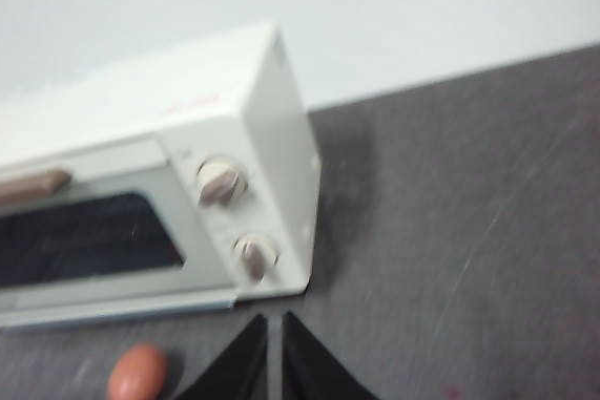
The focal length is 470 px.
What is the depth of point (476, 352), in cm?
34.6
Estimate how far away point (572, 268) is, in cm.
37.9
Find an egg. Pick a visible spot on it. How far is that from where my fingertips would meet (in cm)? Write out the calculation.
Where the fingertips would meet: pixel (275, 327), depth ~ 12.3 cm
Egg: pixel (139, 378), depth ~ 37.8 cm
Ahead = object depth - fingertip depth = 37.8 - 12.3 = 25.5 cm
Right of the fingertips ~ -10.6 cm
Down from the fingertips ~ 10.1 cm
Straight-line distance = sqrt(ahead**2 + right**2 + down**2) = sqrt(25.5**2 + (-10.6)**2 + 10.1**2) = 29.4 cm
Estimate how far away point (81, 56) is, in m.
0.759
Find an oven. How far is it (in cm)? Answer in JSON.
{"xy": [139, 184], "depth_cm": 35.9}
